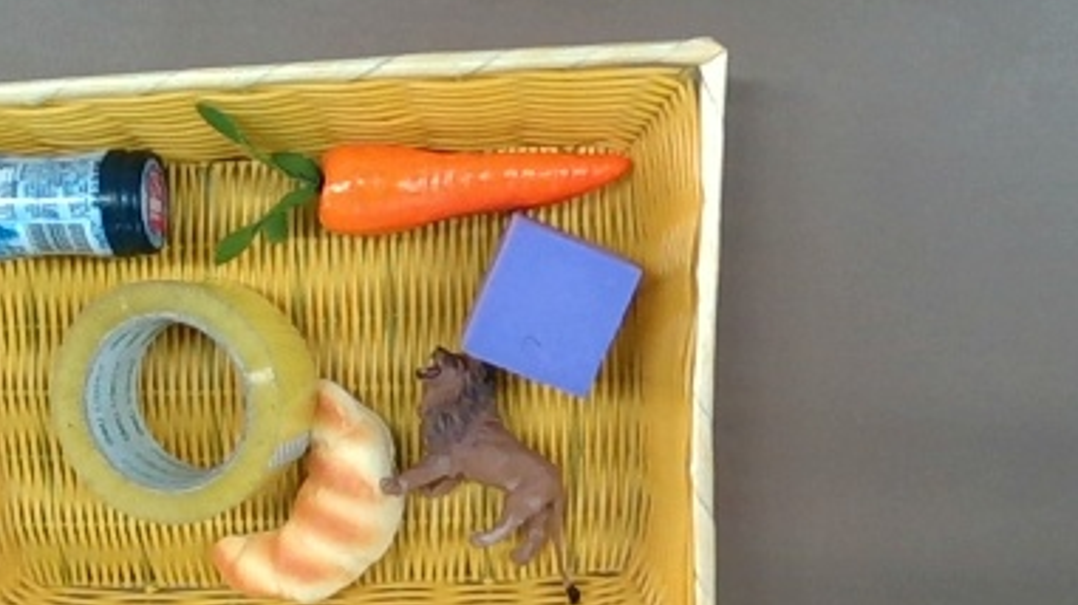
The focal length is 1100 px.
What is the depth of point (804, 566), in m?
0.561
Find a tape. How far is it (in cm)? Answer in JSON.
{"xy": [278, 385], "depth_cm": 48.7}
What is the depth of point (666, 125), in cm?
48.3
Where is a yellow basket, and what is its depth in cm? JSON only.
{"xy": [273, 80], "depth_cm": 45.5}
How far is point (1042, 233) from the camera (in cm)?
52.3
